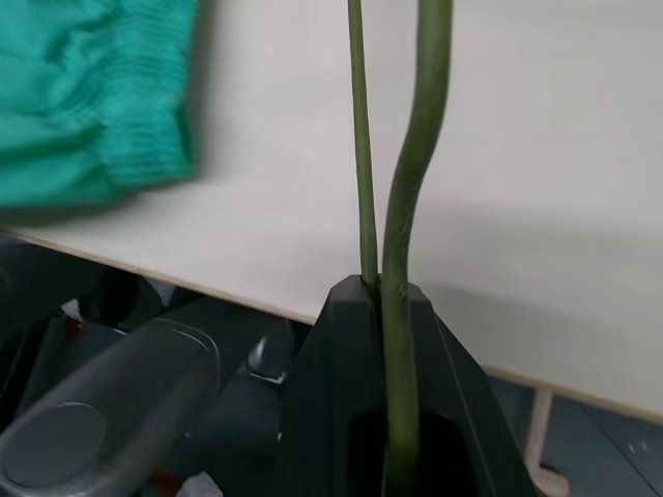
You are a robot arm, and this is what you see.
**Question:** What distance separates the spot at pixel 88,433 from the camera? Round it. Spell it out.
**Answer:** twenty-six centimetres

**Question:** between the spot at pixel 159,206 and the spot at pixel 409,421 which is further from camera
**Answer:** the spot at pixel 159,206

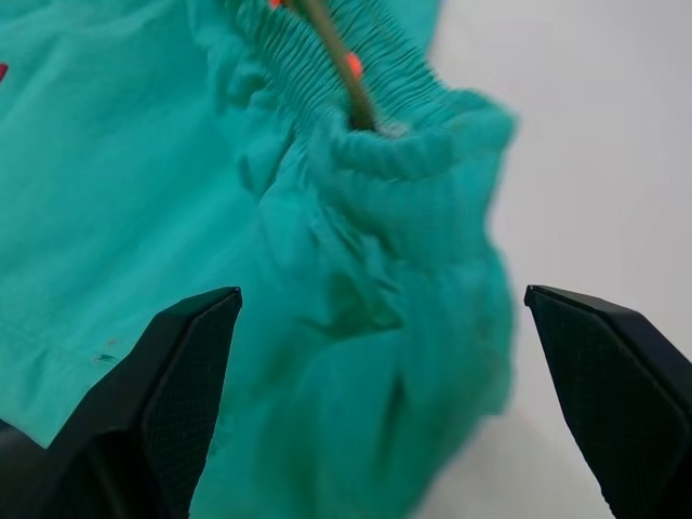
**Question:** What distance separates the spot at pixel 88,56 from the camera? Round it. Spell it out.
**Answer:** seventeen centimetres

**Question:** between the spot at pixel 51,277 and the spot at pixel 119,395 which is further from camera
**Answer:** the spot at pixel 51,277

